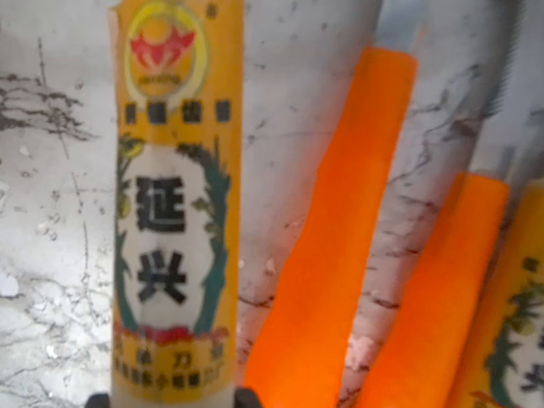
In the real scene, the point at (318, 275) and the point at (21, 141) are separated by 0.09 m, point to point.
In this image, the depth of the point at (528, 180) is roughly 0.15 m.
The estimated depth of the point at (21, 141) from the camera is 0.11 m.
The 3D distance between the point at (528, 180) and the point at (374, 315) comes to 0.05 m.
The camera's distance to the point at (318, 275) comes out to 0.13 m.
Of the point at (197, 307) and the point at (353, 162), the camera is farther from the point at (353, 162).
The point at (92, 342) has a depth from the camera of 0.13 m.
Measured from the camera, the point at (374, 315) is 0.15 m away.
